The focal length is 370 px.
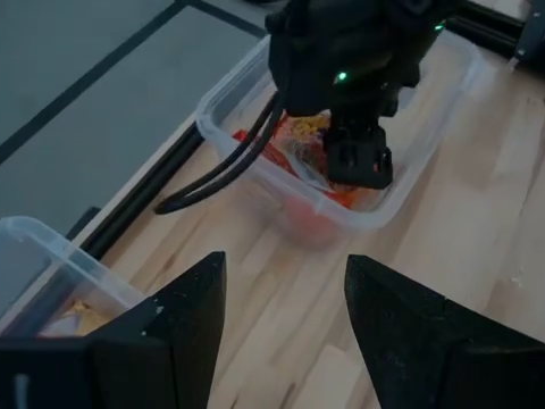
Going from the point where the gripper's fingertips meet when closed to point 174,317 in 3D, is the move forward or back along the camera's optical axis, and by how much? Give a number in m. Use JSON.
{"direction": "back", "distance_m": 0.045}

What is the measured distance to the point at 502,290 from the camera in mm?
418

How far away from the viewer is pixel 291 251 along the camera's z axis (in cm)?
41.6

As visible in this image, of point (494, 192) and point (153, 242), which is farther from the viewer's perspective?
point (494, 192)

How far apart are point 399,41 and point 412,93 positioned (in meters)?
0.34

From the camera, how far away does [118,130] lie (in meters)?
1.51

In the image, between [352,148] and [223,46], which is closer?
[352,148]

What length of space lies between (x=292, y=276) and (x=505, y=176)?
319mm

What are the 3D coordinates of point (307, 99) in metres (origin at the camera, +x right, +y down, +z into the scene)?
(0.025, -0.076, 0.269)

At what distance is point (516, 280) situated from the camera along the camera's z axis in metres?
0.42

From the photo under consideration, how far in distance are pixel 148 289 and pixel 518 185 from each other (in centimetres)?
47.6

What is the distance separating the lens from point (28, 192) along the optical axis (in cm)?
134.6

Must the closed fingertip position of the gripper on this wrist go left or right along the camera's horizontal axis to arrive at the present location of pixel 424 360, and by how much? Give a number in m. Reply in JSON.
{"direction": "right", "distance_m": 0.022}

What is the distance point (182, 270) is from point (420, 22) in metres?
0.31

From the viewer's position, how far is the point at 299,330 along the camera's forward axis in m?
0.38

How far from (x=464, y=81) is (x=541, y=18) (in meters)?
0.16

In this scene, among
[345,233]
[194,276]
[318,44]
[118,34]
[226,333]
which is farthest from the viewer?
[118,34]

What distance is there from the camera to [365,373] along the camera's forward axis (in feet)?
1.20

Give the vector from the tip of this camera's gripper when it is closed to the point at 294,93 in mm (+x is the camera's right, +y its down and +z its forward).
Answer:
(10, -101, 161)

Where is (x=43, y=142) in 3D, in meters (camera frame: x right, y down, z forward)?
(-0.931, -0.252, 1.449)

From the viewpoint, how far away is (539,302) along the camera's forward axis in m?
0.41

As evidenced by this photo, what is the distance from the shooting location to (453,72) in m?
0.58

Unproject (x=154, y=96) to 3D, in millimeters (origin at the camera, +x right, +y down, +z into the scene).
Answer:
(-520, -479, 1605)

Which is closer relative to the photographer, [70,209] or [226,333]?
[226,333]

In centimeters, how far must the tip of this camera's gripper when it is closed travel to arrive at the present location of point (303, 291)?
29.8

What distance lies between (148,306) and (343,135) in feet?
0.91

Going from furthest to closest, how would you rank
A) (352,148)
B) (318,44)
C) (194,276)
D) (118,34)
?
(118,34)
(352,148)
(318,44)
(194,276)
